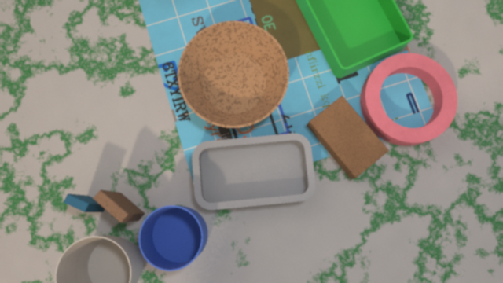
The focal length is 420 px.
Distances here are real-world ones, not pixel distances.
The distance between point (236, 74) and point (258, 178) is 5.3 inches.
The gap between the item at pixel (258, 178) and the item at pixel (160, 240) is 0.4 inches.
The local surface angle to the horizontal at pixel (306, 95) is 0°.
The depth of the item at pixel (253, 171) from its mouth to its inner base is 0.8 inches.
